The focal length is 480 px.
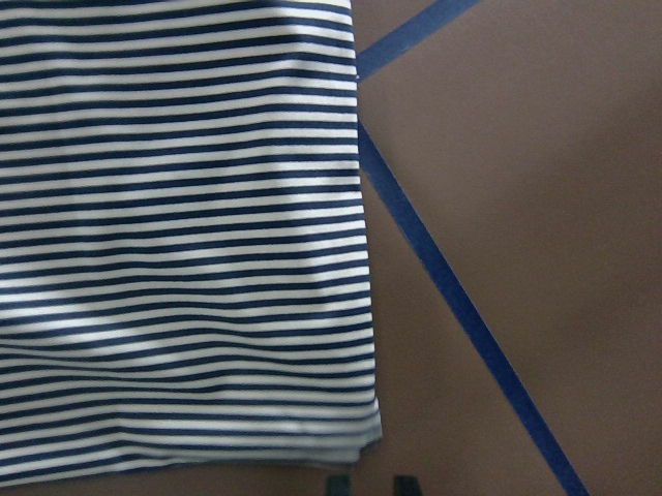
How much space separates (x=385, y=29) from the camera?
20.4 centimetres

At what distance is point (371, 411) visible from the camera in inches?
8.70

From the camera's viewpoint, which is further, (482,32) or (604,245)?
(604,245)

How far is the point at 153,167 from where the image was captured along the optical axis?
195 mm

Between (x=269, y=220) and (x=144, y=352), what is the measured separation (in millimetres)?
78

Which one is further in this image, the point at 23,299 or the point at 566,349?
the point at 566,349

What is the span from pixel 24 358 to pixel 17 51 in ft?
0.405

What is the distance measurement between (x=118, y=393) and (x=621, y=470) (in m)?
0.253

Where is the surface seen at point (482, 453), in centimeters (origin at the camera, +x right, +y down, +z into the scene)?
(7.4, 10.2, 23.5)

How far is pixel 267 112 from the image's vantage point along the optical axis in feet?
0.653

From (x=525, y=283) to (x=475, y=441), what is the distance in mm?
81

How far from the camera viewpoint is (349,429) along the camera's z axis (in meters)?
0.220

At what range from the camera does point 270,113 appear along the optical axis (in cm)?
19.9

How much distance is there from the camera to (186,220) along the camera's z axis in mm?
200

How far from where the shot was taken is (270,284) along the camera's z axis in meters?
0.208

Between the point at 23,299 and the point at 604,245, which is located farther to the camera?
the point at 604,245

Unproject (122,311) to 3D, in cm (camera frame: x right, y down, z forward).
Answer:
(-8.9, 2.8, 20.3)

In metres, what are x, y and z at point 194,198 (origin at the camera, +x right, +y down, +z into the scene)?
(-0.057, -0.020, 0.200)

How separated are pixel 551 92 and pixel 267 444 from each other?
0.205m

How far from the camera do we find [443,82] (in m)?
0.211

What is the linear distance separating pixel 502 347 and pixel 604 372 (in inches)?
2.26
